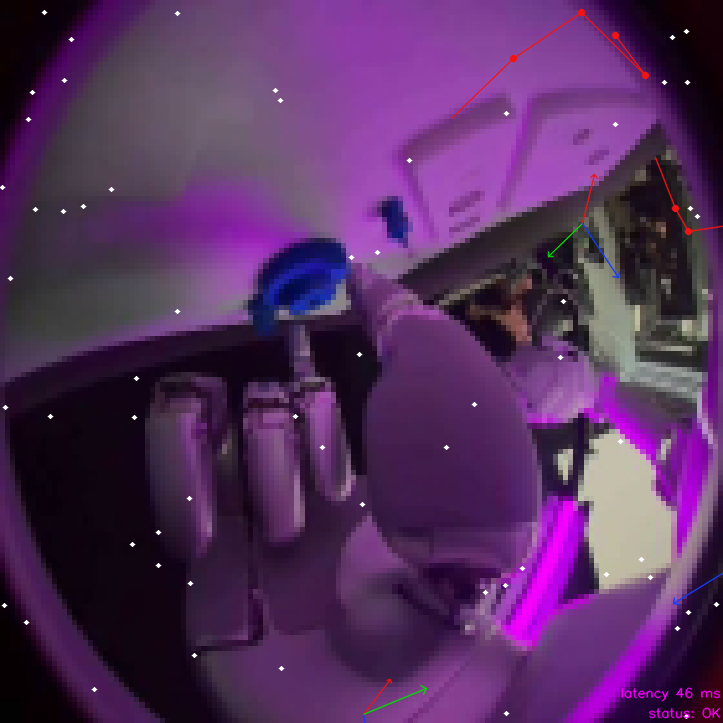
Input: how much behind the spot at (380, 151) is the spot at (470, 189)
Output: 2.8 centimetres.
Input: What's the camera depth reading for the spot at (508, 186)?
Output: Around 9.5 centimetres.
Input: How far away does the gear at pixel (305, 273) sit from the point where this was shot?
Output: 11.2 centimetres or so.
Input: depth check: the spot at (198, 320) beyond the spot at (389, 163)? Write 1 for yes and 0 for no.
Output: 1
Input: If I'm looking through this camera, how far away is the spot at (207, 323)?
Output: Its depth is about 13.2 centimetres.
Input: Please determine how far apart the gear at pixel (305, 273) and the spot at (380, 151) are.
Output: It comes to 6.8 centimetres.
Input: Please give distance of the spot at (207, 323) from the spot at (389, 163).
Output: Around 15.1 centimetres, point to point.
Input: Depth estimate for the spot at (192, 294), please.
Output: 9.1 centimetres or so.
